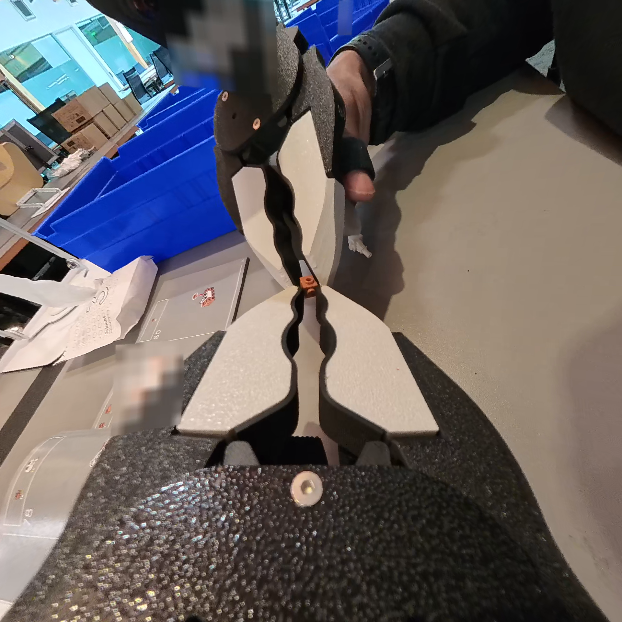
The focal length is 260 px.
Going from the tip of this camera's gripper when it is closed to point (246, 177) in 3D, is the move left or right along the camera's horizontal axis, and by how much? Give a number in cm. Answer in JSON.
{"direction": "left", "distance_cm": 4.0}

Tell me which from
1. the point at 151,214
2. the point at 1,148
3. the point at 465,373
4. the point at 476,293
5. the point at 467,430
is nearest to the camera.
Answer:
the point at 467,430

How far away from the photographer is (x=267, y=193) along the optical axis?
15.7 centimetres

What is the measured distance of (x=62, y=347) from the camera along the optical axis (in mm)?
337

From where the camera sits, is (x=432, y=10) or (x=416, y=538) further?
(x=432, y=10)

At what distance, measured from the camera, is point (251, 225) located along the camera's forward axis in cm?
16.3

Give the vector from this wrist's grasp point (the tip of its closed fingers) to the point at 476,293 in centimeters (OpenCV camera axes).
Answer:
(11.0, -0.1, 3.0)

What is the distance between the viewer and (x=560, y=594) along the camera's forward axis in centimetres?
4.0

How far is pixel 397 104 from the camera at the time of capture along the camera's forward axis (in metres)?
0.221

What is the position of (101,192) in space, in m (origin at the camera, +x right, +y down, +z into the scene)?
(-0.327, -0.184, 0.406)

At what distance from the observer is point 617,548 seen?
0.321 ft

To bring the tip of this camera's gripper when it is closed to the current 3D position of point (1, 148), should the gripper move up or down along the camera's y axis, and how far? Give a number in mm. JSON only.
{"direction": "up", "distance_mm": 230}

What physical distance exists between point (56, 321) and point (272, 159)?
0.424m

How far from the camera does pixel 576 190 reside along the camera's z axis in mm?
185

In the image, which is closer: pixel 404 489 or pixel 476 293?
pixel 404 489

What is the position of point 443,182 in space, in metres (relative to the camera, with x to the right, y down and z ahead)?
(0.123, -0.119, 0.241)

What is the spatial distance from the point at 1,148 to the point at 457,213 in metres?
0.627

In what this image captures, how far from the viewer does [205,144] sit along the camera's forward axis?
243 mm

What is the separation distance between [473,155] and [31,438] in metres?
0.517

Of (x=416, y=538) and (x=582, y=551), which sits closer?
(x=416, y=538)

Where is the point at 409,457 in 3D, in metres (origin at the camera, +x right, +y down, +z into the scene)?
(0.022, 0.032, 0.058)

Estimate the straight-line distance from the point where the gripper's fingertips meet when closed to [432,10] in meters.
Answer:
0.249

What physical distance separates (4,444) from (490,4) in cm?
62.1

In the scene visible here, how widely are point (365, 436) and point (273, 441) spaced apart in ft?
0.086

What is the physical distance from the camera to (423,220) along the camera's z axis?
0.225m

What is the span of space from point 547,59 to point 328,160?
0.340m

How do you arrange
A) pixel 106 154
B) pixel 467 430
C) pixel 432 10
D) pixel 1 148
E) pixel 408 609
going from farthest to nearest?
pixel 106 154 > pixel 1 148 > pixel 432 10 > pixel 467 430 > pixel 408 609
